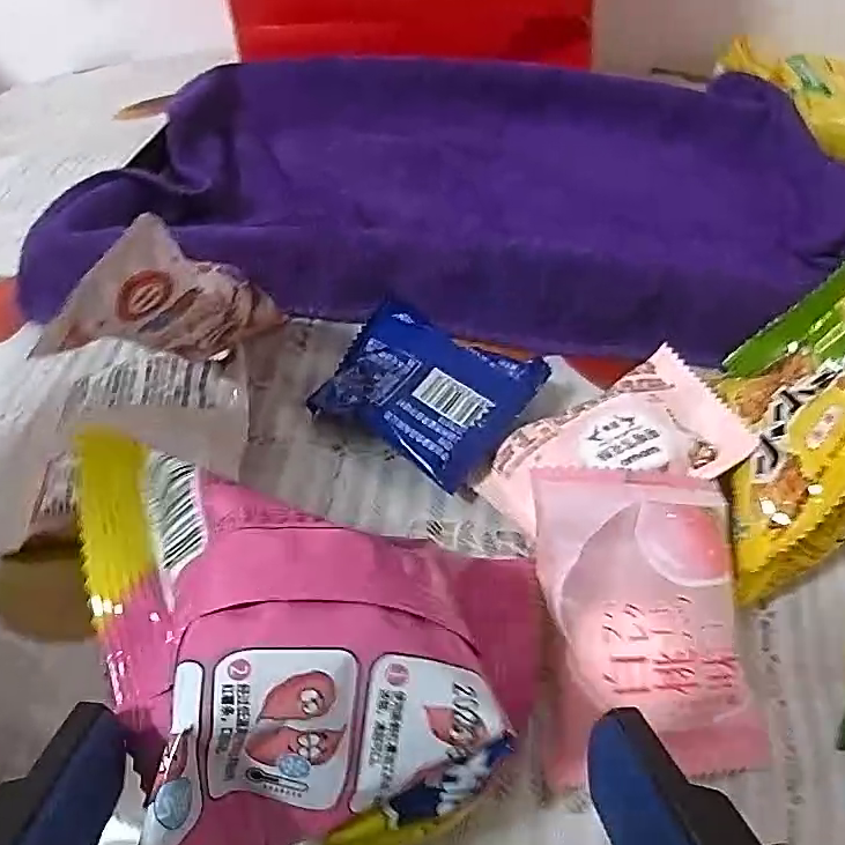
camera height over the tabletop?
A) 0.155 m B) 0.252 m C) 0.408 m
A) 0.155 m
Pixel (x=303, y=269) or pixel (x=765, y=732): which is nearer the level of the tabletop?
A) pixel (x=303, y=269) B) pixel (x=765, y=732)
B) pixel (x=765, y=732)
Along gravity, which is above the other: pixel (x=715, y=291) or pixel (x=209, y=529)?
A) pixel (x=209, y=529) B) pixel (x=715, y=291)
A) pixel (x=209, y=529)
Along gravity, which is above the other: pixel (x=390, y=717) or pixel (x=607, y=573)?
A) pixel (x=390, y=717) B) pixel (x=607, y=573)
A) pixel (x=390, y=717)
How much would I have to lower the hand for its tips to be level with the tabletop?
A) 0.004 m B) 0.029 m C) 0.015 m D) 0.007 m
B) 0.029 m
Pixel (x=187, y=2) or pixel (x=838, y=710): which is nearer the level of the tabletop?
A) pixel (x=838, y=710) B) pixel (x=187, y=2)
A) pixel (x=838, y=710)
